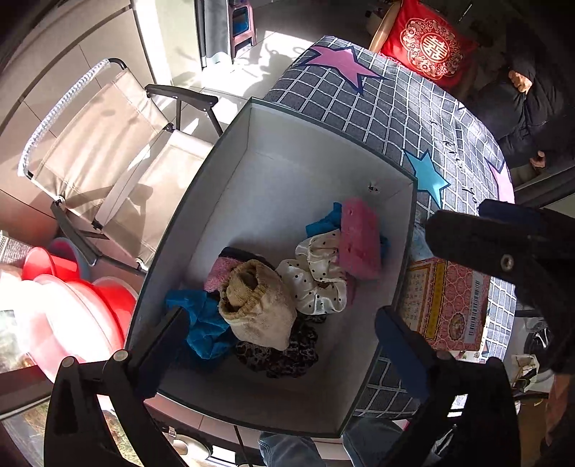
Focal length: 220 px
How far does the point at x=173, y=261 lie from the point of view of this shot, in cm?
18.2
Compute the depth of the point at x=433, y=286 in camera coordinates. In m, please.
0.144
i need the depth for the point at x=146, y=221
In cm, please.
54.5
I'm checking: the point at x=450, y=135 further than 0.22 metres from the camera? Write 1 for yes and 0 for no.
1
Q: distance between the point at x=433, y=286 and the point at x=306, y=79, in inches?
15.7
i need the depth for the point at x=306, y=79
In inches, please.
13.0
